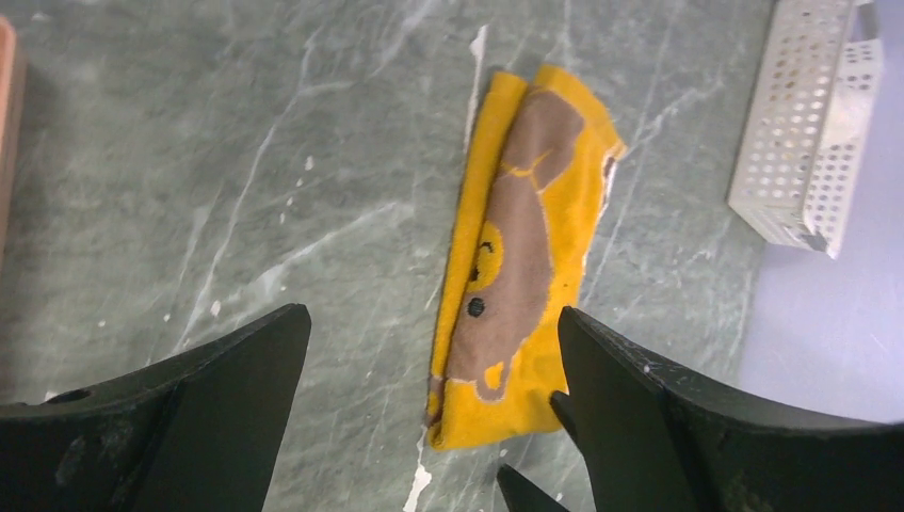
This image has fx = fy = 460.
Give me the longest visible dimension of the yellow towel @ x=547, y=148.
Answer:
about 24.9 cm
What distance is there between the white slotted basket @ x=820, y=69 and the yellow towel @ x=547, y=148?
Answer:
about 43.9 cm
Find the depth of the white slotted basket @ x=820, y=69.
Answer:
about 51.2 cm
